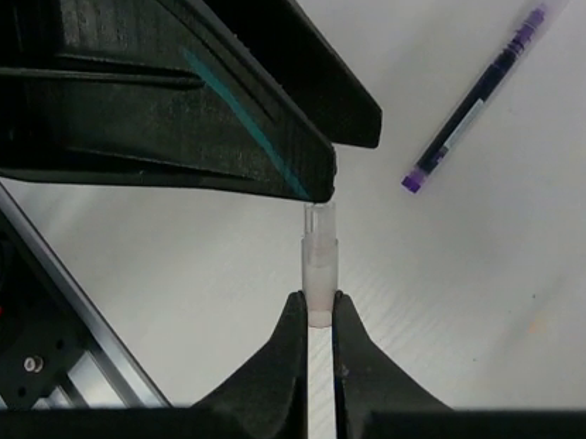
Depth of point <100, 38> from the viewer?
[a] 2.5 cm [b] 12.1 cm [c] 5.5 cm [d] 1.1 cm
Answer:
b
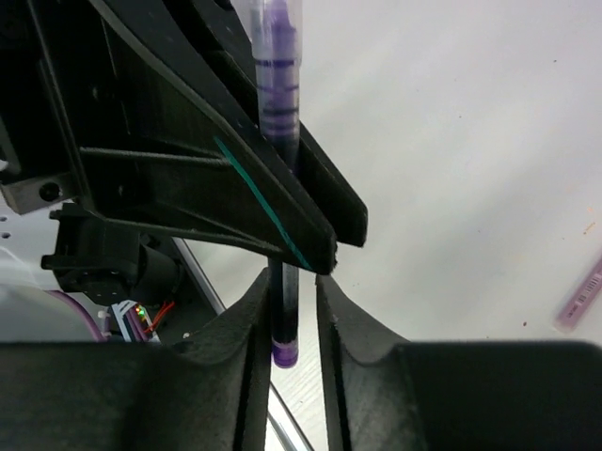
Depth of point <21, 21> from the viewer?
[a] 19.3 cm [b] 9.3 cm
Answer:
b
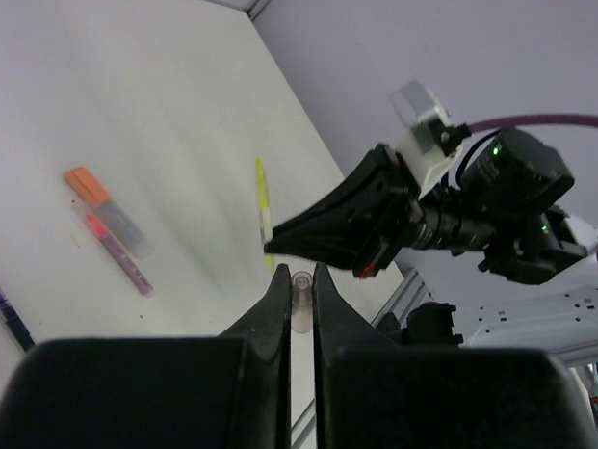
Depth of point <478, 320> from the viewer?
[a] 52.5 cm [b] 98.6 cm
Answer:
a
